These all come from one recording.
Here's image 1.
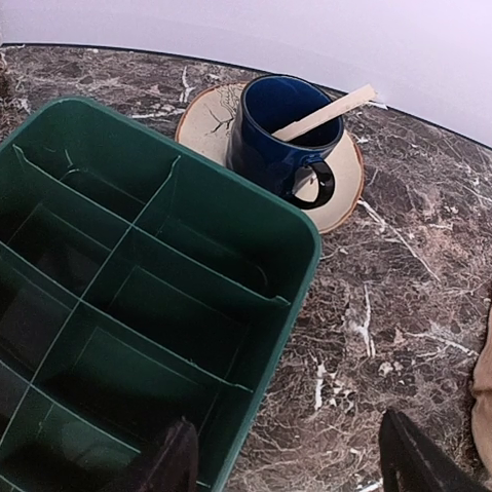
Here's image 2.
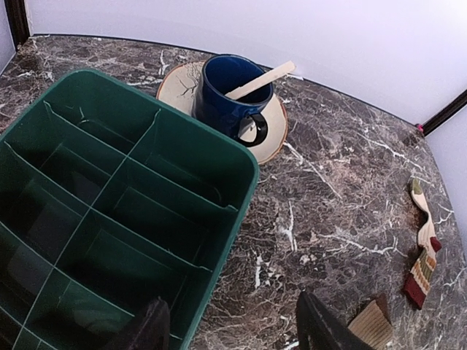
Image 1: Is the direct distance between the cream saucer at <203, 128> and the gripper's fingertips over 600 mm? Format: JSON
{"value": false}

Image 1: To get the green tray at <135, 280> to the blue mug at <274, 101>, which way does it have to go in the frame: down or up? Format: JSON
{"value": "up"}

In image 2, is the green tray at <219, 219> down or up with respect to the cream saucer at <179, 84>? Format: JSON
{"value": "down"}

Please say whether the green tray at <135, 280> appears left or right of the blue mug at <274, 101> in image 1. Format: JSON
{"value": "left"}

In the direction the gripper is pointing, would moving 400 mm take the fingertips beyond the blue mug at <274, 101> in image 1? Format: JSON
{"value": true}

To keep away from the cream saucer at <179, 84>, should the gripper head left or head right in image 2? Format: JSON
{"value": "right"}

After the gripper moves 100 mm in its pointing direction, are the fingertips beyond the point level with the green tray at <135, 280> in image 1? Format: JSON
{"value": false}

